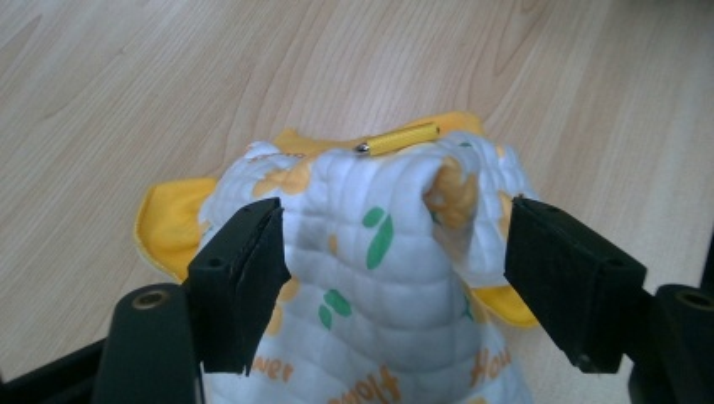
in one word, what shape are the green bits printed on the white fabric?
leaves
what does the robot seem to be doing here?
maybe handling or folding fabric
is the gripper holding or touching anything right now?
it doesn't look like it's gripping anything, the jaws are open over the quilted fabric.
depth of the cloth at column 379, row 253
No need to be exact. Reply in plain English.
The depth of the cloth at column 379, row 253 is 4in.
